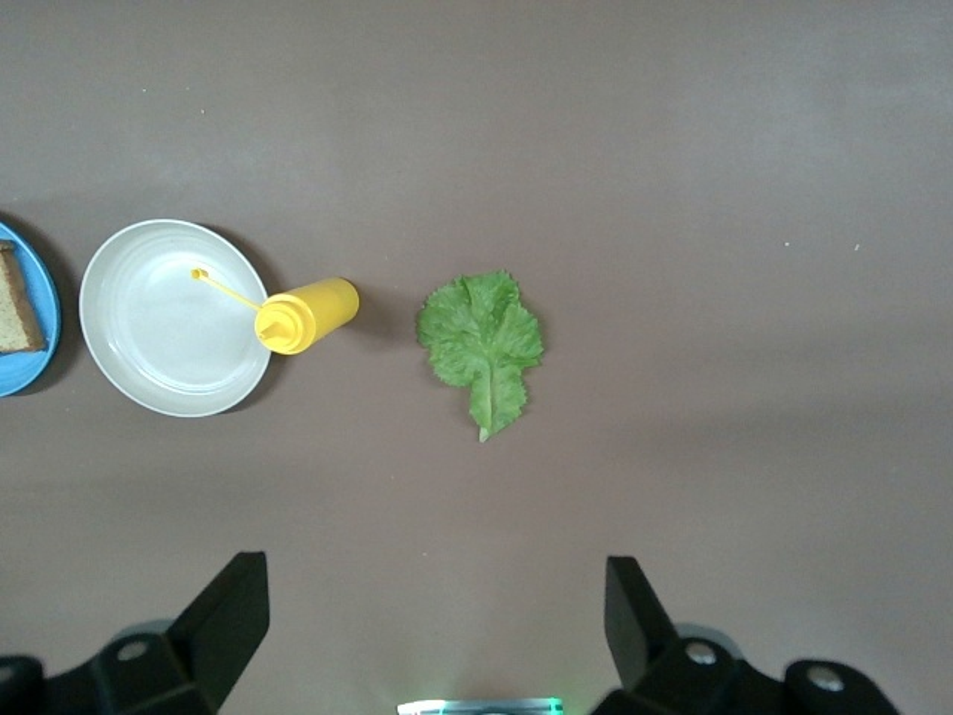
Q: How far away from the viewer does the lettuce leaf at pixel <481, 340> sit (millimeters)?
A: 565 mm
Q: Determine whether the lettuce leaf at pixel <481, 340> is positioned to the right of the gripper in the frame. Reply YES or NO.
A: YES
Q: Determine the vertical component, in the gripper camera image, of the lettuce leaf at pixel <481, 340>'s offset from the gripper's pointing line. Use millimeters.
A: 32 mm up
